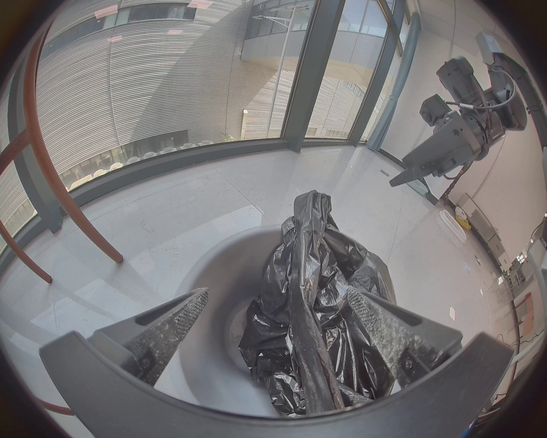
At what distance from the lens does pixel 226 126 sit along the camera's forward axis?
0.727 meters

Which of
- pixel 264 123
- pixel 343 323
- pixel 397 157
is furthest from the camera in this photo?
pixel 397 157

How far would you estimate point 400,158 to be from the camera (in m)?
2.104

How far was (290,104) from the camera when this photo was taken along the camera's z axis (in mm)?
888

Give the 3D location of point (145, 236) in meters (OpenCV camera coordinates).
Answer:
(-0.381, 0.050, 0.361)

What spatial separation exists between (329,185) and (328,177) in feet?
0.325

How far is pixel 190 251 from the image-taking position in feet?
1.214

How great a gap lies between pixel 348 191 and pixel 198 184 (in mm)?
788

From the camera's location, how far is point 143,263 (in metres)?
0.308

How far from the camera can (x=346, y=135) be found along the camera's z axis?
1.768m

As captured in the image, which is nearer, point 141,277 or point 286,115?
point 141,277

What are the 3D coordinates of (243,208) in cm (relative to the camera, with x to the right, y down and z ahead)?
(-10.5, -3.9, 52.7)

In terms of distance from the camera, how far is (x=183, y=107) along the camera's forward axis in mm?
510

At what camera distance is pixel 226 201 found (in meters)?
0.535

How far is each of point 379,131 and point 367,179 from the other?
6.044 feet

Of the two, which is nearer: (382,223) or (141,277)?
(141,277)

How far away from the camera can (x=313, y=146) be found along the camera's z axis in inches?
51.22

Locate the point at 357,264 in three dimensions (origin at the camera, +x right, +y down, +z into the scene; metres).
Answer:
(0.095, 0.050, 0.147)

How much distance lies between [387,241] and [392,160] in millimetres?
2698

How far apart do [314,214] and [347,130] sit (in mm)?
2207

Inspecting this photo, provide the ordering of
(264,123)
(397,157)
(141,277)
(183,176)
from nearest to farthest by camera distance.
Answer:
(141,277)
(183,176)
(264,123)
(397,157)

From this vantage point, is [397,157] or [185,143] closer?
[185,143]

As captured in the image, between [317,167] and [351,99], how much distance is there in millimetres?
1254
